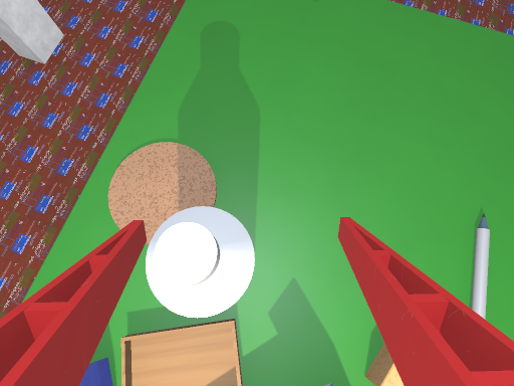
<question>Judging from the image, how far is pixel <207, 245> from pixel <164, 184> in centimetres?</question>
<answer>17</answer>
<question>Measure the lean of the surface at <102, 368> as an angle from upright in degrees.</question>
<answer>0</answer>
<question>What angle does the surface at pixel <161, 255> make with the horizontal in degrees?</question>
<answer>0</answer>
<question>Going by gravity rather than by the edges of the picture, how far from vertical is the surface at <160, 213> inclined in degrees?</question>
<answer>90</answer>
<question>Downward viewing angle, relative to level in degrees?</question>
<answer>74</answer>
